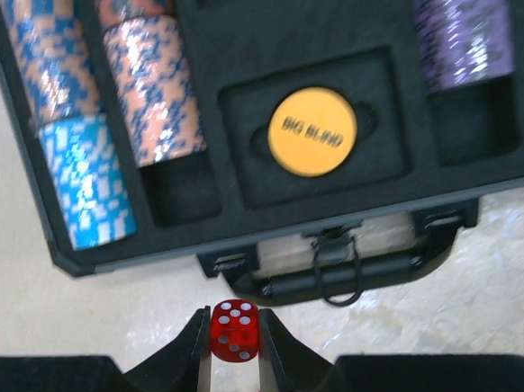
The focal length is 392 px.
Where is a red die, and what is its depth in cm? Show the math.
Location: (235, 327)
Opposite edges: (235, 299), (235, 362)
Size in the image = 362 - 299 = 63 px
True size: about 2.2 cm
Depth = focal length * true size / size in the image = 392 * 2.2 / 63 = 13.7 cm
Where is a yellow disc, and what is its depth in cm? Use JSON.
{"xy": [311, 132], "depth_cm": 22.1}
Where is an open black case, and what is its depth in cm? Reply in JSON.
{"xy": [124, 261], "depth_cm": 22.9}
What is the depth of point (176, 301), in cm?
28.7
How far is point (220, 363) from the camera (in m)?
0.293
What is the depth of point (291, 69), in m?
0.201
